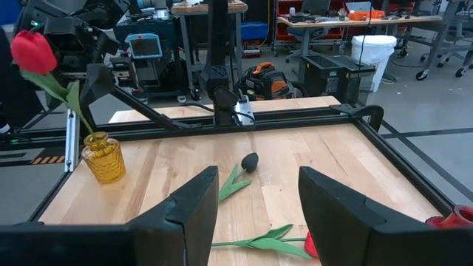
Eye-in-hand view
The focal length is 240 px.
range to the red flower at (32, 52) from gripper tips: 0.363 m.
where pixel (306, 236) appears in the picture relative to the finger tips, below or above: Below.
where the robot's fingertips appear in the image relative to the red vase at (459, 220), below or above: Above.
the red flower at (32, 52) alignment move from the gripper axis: Left by 0.278 m, up by 0.047 m.
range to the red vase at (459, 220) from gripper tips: 0.297 m.
